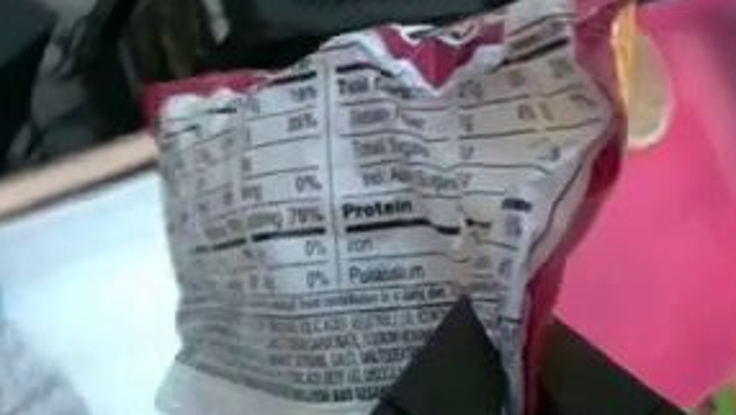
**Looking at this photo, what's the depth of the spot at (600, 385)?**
7.8 cm

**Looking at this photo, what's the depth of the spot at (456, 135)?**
10.5 cm

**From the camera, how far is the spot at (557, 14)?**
9.5 cm

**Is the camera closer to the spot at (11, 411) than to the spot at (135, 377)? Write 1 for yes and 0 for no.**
1

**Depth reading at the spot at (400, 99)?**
11.1 cm

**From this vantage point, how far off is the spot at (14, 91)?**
73.8 cm

